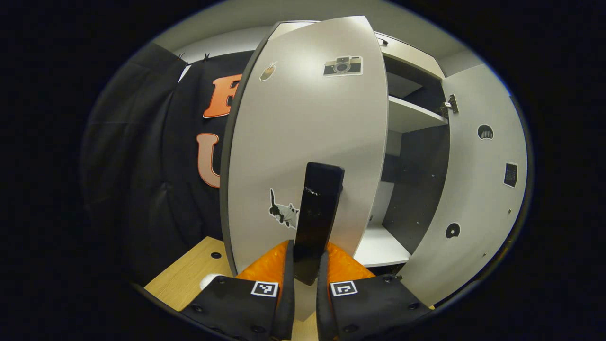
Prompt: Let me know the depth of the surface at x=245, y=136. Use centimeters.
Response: 20.1 centimeters

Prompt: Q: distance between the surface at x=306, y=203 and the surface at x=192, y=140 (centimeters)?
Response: 80.7 centimeters

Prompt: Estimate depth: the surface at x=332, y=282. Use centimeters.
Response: 6.6 centimeters

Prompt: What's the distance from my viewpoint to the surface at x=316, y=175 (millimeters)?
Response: 106 millimeters

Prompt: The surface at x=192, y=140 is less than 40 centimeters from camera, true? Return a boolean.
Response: False

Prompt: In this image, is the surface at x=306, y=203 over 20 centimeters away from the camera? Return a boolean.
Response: False

